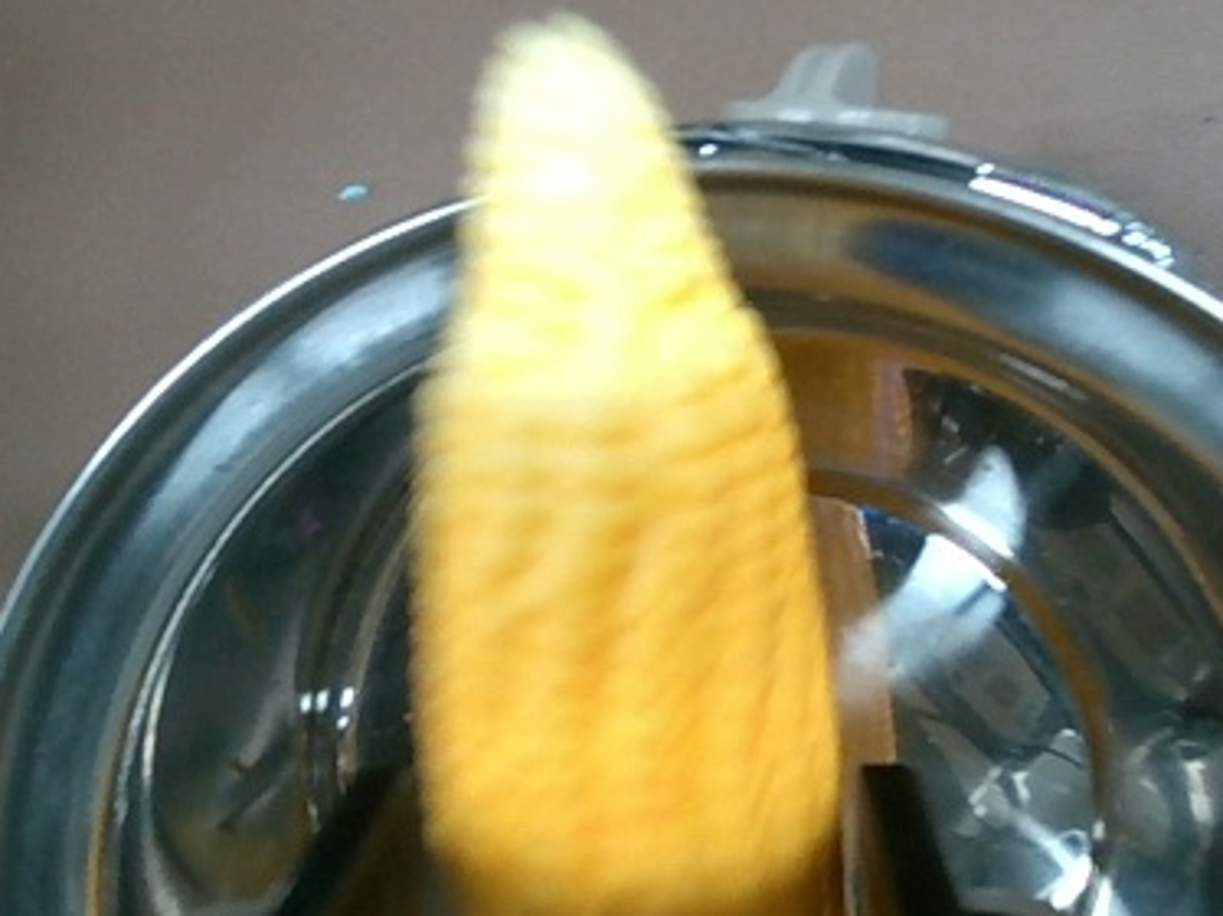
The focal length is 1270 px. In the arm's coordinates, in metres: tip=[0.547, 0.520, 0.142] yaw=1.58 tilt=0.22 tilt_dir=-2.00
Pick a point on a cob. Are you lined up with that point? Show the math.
Cob: at (622, 613)
Going straight down, the gripper lands at: (637, 819)
Error right in the picture ≈ 0.000 m
Error up in the picture ≈ 0.028 m
Picture right, in the arm's axes = (cos(yaw), sin(yaw)) = (cos(1.58), sin(1.58)) = (-0.009, 1.000)
Picture up, in the arm's axes = (-sin(yaw), cos(yaw)) = (-1.000, -0.009)
Move = error right × picture right + error up × picture up = 0.000 × (-0.009, 1.000) + 0.028 × (-1.000, -0.009) = (-0.028, 0.000) m
Target = tip + move = (0.547, 0.520) + (-0.028, 0.000) = (0.519, 0.520) m
Distance to move = √((-0.028)² + 0.000²) = 0.028 m
Lined up (within 0.02 m)? 0.028 ≥ 0.02, so no
